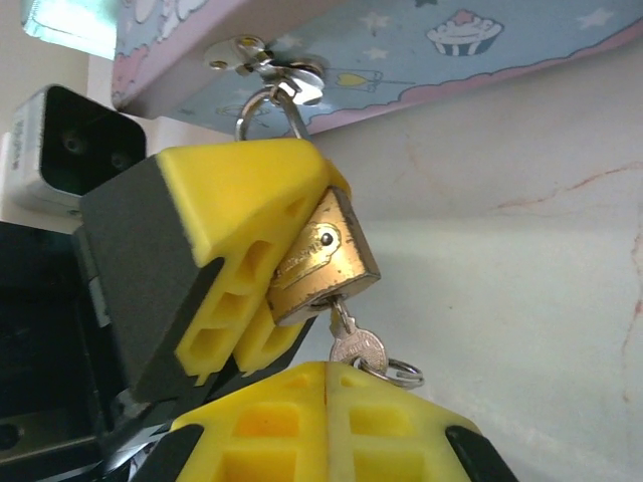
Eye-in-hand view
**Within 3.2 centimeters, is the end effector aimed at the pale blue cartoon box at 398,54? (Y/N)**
N

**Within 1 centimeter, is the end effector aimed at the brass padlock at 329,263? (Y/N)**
N

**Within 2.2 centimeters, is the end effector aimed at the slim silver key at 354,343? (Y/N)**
Y

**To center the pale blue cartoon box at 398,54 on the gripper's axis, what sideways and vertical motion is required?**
right by 2.0 centimeters; up by 7.0 centimeters

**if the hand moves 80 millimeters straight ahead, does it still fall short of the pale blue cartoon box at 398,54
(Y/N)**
N

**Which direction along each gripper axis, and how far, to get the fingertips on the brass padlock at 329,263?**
right by 0.1 centimeters; up by 2.6 centimeters; forward by 1.1 centimeters

